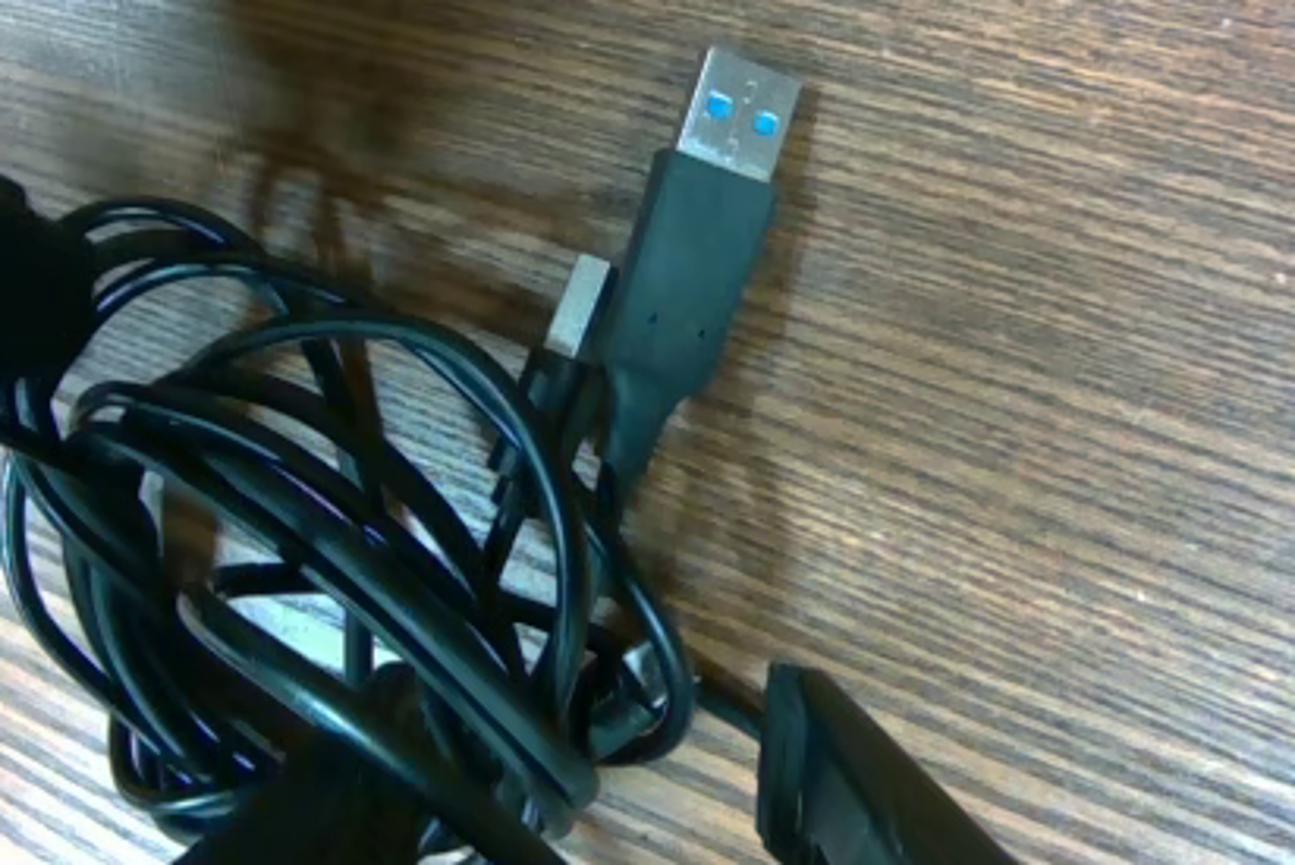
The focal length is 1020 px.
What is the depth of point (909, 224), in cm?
11.8
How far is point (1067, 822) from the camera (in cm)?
12.1
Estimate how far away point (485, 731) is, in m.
0.111
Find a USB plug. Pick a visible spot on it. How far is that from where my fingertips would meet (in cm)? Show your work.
Where the fingertips would meet: at (603, 715), depth ≈ 9.5 cm
USB plug: at (711, 199), depth ≈ 11.6 cm
Forward = object depth - fingertip depth = 11.6 - 9.5 = 2.1 cm
Right of the fingertips ≈ 1.2 cm
Down from the fingertips ≈ -5.1 cm
Distance = √(forward² + right² + down²) = √(2.1² + 1.2² + (-5.1)²) = 5.6 cm
